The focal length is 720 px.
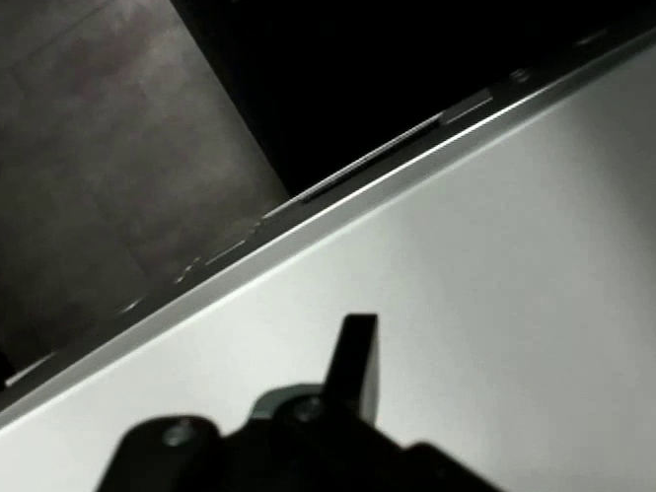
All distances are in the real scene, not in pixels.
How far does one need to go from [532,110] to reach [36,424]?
0.912 feet

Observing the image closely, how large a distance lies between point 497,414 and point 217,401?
13.1cm

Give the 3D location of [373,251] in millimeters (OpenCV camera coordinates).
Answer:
(20, 3, 320)

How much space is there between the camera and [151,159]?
4.104 feet

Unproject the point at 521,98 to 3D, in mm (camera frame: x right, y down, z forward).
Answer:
(88, -68, 323)

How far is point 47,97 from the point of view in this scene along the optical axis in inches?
49.89

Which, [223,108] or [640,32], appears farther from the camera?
[223,108]

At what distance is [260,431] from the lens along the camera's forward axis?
117 mm

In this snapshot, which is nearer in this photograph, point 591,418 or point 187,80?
point 591,418

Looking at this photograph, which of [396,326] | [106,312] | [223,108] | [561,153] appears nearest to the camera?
[561,153]

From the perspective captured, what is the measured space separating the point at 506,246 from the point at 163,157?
1010 millimetres

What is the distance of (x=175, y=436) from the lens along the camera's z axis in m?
0.11

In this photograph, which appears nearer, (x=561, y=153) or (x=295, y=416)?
(x=295, y=416)

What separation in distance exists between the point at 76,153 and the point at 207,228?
0.806 ft

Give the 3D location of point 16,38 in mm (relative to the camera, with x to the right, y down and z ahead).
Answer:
(-491, -331, 1259)

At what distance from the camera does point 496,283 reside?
0.31m

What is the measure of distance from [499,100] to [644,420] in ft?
0.56

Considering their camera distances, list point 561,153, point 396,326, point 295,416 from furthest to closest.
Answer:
point 396,326 → point 561,153 → point 295,416

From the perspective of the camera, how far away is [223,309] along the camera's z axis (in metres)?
0.34

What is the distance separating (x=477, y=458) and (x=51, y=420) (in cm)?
20.6

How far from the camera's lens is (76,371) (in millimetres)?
389

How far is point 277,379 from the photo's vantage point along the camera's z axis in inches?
13.42

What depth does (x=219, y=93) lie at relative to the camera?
1.21 metres
